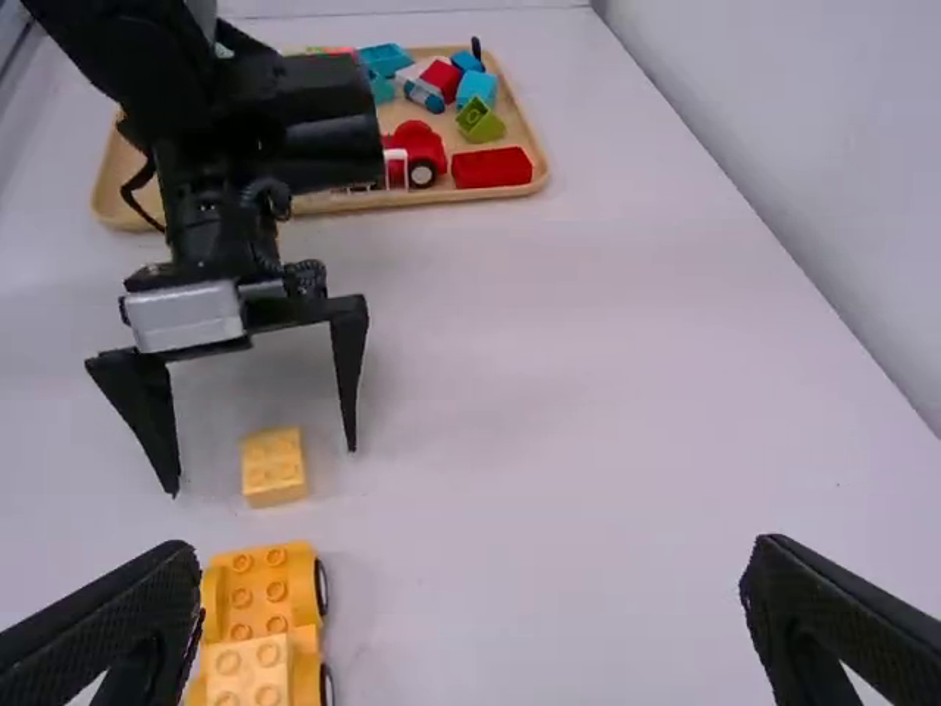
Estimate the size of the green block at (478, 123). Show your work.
Real span ≈ 4.0 cm
Edge pixels: (463, 108), (493, 138)
Span in the image = √((493 − 463)² + (138 − 108)²) = 42 px
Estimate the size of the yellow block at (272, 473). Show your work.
Real span ≈ 4.1 cm
Edge pixels: (267, 431), (277, 504)
Span in the image = √((277 − 267)² + (504 − 431)²) = 74 px
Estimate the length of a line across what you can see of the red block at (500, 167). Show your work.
Real span ≈ 6.9 cm
Edge pixels: (452, 172), (531, 164)
Span in the image = √((531 − 452)² + (172 − 164)²) = 79 px
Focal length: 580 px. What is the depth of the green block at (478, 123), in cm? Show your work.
Depth = focal length × real span / span in the image = 580 × 4.0 / 42 = 55.2 cm
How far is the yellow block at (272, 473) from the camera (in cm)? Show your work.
Depth = focal length × real span / span in the image = 580 × 4.1 / 74 = 32.1 cm
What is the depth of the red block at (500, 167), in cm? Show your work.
Depth = focal length × real span / span in the image = 580 × 6.9 / 79 = 50.7 cm
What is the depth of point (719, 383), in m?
0.393
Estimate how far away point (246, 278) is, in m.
0.247
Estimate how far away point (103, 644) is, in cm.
7.2
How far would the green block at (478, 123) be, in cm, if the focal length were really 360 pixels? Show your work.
Depth = focal length × real span / span in the image = 360 × 4.0 / 42 = 34.3 cm
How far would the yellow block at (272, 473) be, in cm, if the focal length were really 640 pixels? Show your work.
Depth = focal length × real span / span in the image = 640 × 4.1 / 74 = 35.5 cm
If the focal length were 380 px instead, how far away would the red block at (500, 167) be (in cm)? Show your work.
Depth = focal length × real span / span in the image = 380 × 6.9 / 79 = 33.2 cm
